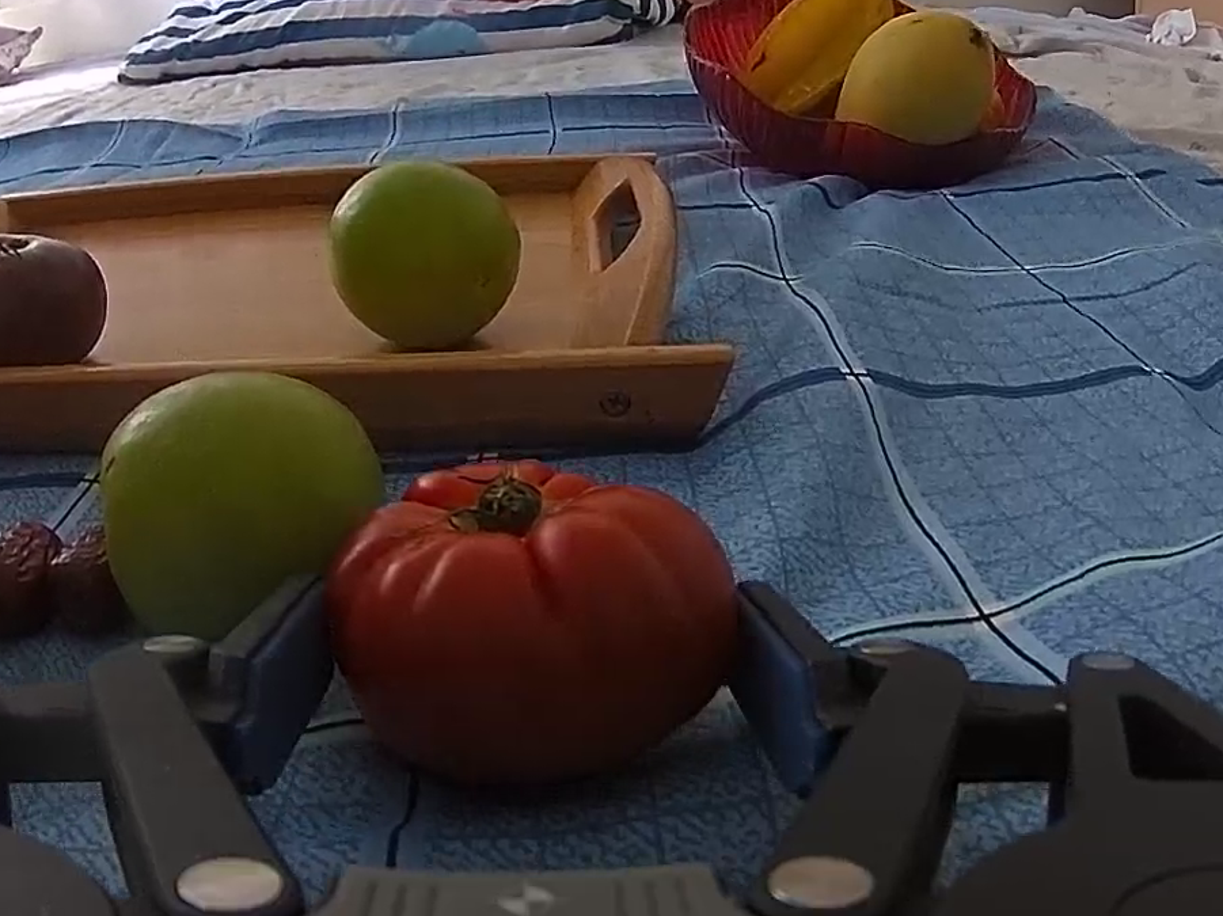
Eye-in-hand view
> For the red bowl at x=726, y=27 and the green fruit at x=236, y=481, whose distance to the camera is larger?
The red bowl
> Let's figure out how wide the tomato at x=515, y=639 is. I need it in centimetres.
5.3 centimetres
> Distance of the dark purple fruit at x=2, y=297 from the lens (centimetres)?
29.7 centimetres
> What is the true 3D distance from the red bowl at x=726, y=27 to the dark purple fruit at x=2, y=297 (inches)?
19.2 inches
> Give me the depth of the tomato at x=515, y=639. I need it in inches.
4.7 inches
